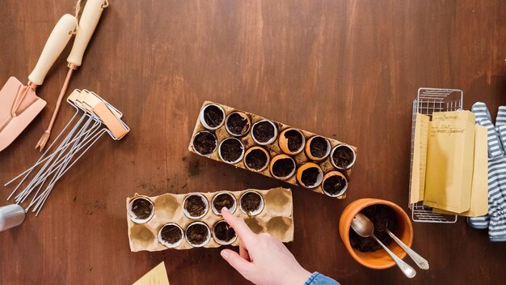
The estimated depth of the terracotta bowl from the camera is 84.8 centimeters.
The depth of the metal wire basket is 90.5 centimeters.
The cream wooden handle seen at column 53, row 48 is at a depth of 85.3 centimeters.
From where the picture was taken, the cardboard egg carton seen at column 271, row 146 is about 83.3 centimeters away.
The spot at column 278, row 63 and the seed packet stack seen at column 450, row 163 are 34.5 centimeters apart.
